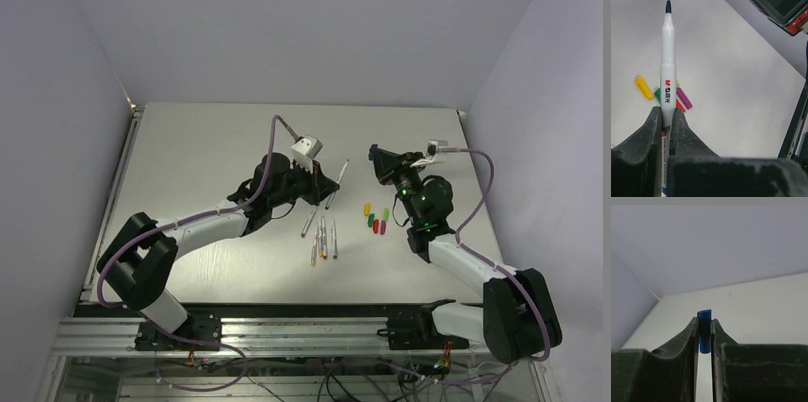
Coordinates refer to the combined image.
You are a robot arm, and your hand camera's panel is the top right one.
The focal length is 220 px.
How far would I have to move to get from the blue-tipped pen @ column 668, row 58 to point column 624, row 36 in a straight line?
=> 29.2 centimetres.
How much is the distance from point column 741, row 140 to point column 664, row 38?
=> 33.5 centimetres.
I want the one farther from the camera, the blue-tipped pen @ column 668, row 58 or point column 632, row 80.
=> Point column 632, row 80.
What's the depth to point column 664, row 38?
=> 12.4 centimetres.
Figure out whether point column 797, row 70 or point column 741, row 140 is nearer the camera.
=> Point column 741, row 140.
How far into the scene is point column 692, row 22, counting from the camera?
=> 48.3 centimetres.
